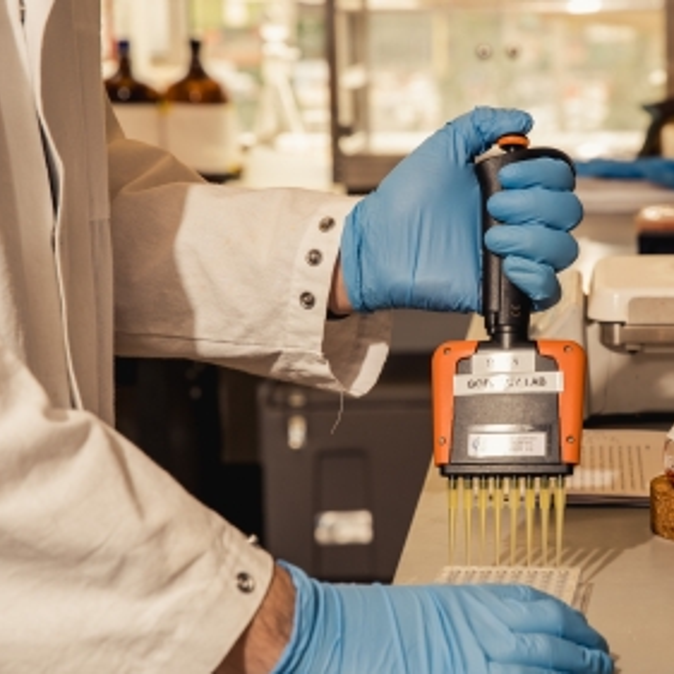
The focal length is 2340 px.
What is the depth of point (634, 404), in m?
1.902
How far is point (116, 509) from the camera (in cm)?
131.8
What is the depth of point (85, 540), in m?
1.313
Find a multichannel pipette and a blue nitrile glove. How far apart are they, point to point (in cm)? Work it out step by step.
Multichannel pipette: pixel (504, 413), depth ≈ 150.6 cm
Blue nitrile glove: pixel (437, 632), depth ≈ 137.2 cm
Difference in the image plane ≈ 12.9 cm
Depth difference = 150.6 - 137.2 = 13.4 cm
Straight-line distance = √(difference in the image plane² + depth difference²) = √(12.9² + 13.4²) = 18.6 cm
